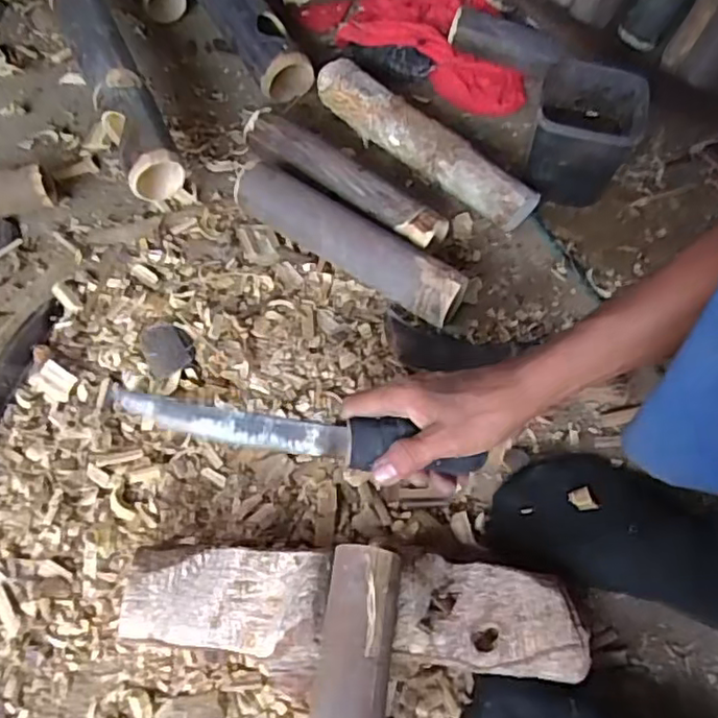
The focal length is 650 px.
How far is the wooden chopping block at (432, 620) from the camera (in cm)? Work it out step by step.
Endpoints: (118, 617), (588, 631)
Physical size ≈ 35.1 cm
Apparent size = √((588 − 118)² + (631 − 617)²) = 470 px
Depth = focal length × physical size / apparent size = 650 × 35.1 / 470 = 48.5 cm
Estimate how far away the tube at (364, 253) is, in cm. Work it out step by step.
Endpoints: (237, 178), (455, 305)
Physical size ≈ 26.7 cm
Apparent size = √((455 − 237)² + (305 − 178)²) = 252 px
Depth = focal length × physical size / apparent size = 650 × 26.7 / 252 = 68.9 cm
